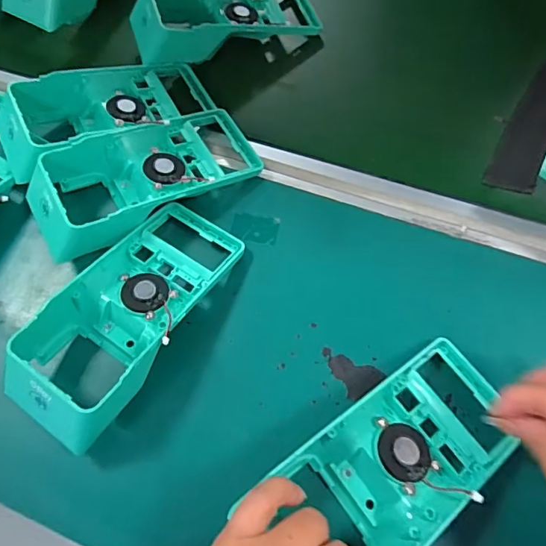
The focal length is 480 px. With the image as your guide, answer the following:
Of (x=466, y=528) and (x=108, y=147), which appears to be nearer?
(x=466, y=528)

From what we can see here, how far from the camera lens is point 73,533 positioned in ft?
1.08

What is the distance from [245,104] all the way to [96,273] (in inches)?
8.98

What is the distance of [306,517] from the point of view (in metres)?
0.26

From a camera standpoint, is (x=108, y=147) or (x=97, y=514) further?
(x=108, y=147)

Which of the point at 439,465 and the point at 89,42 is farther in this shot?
the point at 89,42

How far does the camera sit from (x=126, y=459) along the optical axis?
1.111 feet

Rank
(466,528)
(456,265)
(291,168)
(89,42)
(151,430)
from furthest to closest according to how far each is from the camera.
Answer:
1. (89,42)
2. (291,168)
3. (456,265)
4. (151,430)
5. (466,528)

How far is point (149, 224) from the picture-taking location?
1.262 feet

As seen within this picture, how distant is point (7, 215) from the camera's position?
411 mm

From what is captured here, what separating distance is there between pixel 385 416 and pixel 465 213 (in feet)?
0.61

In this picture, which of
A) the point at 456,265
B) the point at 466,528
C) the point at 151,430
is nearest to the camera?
the point at 466,528

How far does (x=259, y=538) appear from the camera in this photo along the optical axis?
24.5 cm

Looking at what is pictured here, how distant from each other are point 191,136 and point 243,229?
0.10 meters

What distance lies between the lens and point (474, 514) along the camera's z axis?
1.032 ft

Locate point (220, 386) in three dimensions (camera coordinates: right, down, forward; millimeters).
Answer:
(-38, 82, 353)

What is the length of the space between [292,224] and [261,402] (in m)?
0.14

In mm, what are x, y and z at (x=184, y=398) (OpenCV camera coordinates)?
(-64, 90, 349)

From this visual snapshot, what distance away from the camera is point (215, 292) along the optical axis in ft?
1.25

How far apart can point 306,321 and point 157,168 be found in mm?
177

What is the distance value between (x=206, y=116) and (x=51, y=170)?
143 millimetres

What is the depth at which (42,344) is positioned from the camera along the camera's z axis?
343 mm

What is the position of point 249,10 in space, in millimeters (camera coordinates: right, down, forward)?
(-24, -272, 479)
